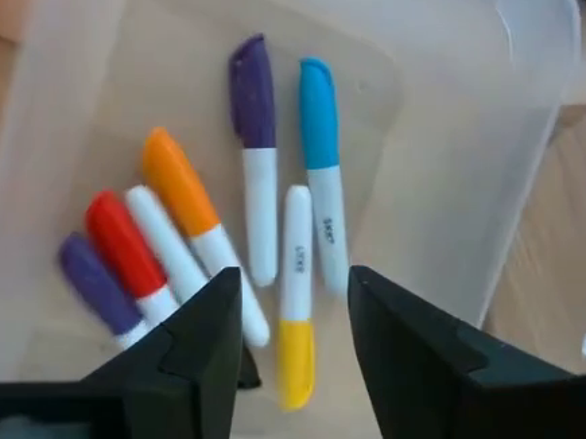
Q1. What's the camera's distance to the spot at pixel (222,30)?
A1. Approx. 0.154 m

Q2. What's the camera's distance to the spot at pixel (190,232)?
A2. Approx. 0.150 m

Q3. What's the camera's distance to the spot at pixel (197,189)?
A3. Approx. 0.149 m

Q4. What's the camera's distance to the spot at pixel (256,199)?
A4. Approx. 0.157 m

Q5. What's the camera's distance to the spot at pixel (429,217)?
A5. Approx. 0.193 m

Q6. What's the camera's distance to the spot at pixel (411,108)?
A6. Approx. 0.182 m

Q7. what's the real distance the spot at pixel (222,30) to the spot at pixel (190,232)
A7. Approx. 0.073 m

